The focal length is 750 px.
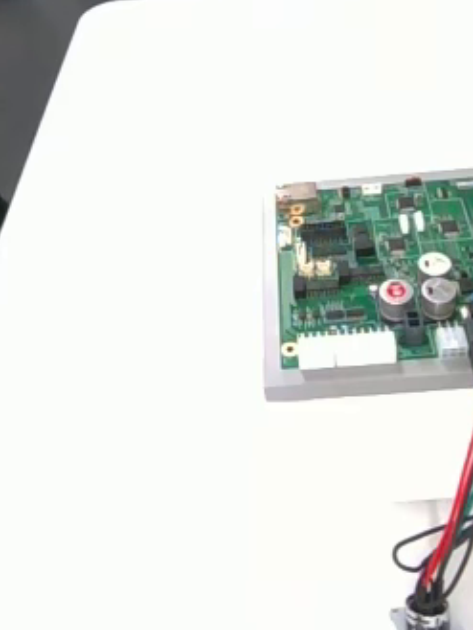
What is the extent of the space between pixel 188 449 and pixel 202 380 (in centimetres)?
6.0

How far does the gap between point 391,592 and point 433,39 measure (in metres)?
0.67

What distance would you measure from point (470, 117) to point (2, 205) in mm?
775

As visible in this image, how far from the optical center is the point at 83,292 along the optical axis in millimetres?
669

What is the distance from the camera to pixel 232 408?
0.57 m

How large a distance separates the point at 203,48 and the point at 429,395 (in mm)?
644

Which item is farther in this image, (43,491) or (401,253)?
(43,491)

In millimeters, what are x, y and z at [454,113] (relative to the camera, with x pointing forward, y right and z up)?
(774, 234, 215)

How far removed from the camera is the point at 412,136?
0.76m

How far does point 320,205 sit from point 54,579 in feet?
0.96

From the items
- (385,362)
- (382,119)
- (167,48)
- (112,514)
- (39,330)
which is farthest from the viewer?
(167,48)

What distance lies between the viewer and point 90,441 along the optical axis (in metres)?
0.57

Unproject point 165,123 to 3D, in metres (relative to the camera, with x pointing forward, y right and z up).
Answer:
(0.823, -0.079, 0.214)

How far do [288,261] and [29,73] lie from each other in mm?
2170

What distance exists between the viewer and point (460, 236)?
45.3cm

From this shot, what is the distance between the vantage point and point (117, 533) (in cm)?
52.2

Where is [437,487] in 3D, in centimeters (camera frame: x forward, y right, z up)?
(49.3, 12.9, -10.9)

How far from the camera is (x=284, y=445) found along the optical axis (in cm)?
51.8

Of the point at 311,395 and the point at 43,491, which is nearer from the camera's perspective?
the point at 311,395

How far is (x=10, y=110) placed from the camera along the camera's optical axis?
2248 mm

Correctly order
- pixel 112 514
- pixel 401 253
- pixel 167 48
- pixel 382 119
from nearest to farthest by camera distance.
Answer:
pixel 401 253
pixel 112 514
pixel 382 119
pixel 167 48

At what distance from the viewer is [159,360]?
609mm

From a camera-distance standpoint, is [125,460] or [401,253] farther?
[125,460]
